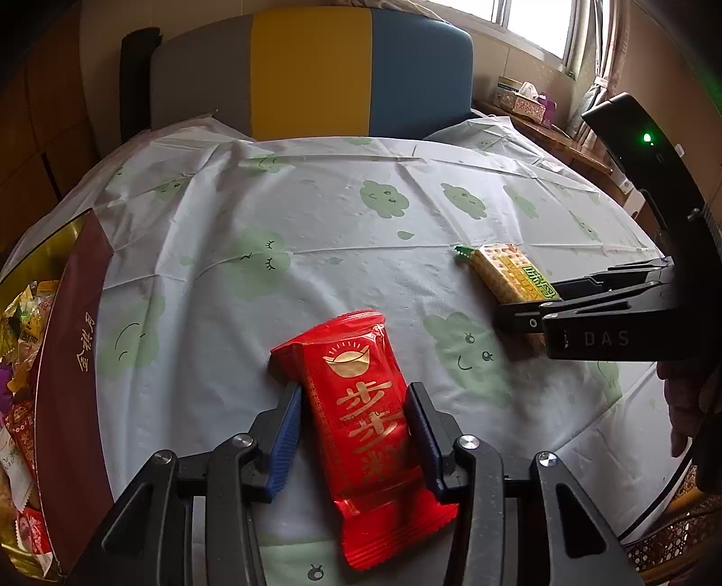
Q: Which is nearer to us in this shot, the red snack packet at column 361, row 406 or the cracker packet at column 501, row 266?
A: red snack packet
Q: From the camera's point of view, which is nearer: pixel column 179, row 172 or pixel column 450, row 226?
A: pixel column 450, row 226
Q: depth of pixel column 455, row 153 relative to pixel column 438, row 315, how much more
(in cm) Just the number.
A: 18.9
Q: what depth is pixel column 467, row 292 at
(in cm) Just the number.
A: 17.7
